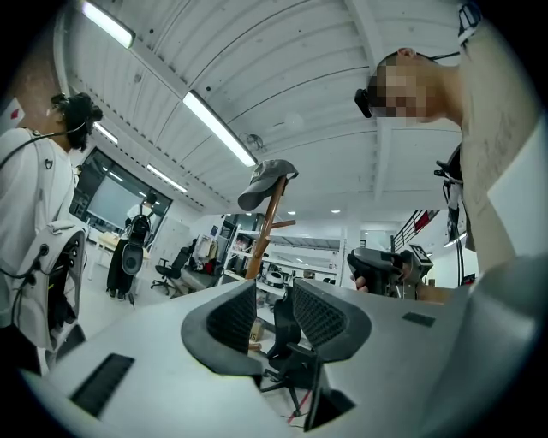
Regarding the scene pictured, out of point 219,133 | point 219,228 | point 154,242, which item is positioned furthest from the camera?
point 219,228

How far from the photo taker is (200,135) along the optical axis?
1777mm

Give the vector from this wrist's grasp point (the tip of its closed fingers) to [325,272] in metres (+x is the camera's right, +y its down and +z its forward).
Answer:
(0.659, 0.626, 1.382)

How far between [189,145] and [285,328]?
310.1cm

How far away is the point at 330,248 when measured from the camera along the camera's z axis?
2185mm

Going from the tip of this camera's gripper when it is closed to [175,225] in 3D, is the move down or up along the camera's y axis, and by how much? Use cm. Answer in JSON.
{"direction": "down", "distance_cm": 19.2}

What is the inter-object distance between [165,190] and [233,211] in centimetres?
273.1

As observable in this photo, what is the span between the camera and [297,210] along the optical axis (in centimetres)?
340.4

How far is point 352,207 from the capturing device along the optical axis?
6.940 feet

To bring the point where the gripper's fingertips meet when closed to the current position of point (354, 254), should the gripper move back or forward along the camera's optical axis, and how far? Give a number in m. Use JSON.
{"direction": "forward", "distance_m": 0.110}

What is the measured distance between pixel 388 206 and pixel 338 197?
0.959m

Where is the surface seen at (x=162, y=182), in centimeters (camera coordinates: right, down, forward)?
(-380.6, -124.1, 360.6)

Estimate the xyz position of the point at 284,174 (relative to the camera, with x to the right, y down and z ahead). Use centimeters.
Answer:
(4.8, -17.3, 49.7)

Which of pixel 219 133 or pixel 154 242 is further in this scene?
pixel 154 242

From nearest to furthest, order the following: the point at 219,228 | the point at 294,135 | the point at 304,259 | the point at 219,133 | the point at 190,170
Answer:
the point at 219,133, the point at 294,135, the point at 190,170, the point at 219,228, the point at 304,259

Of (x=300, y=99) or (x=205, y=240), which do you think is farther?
(x=205, y=240)

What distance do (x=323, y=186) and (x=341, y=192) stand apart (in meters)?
0.399

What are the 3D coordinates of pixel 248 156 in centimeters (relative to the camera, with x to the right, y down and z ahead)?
(-30.7, -80.5, 156.3)

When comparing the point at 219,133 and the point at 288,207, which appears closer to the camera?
the point at 219,133

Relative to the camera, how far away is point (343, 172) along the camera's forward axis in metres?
1.847

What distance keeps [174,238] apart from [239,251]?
313.8 cm

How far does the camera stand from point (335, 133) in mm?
1337

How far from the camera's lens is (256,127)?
1.513m

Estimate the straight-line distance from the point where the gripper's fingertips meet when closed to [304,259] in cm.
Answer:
724.1

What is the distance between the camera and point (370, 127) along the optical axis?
3.614 ft

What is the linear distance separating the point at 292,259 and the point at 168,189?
676.2 cm

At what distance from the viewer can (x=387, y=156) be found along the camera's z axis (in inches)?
45.14
